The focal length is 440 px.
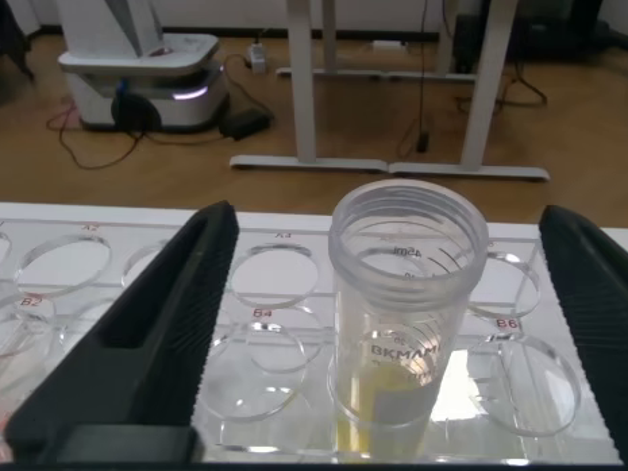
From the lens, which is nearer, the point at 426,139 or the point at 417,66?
the point at 426,139

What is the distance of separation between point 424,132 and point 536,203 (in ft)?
1.76

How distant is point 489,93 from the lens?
135.8cm

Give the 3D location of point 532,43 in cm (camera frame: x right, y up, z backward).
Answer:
(128.7, 112.9, -245.5)

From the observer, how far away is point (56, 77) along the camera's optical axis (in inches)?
97.15

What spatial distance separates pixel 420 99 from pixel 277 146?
803 mm

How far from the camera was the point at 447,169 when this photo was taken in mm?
1575

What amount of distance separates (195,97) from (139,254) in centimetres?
180.5

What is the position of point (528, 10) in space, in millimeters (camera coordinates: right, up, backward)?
(1316, 1383, -2558)

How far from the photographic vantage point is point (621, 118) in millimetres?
1915

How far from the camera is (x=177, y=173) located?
1682mm

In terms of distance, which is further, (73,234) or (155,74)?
(155,74)

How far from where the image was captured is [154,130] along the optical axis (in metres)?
1.93

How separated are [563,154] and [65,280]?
187.2cm

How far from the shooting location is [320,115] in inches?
79.76

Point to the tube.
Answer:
[407,313]

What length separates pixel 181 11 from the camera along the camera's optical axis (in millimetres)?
3025

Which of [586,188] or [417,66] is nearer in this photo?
[586,188]
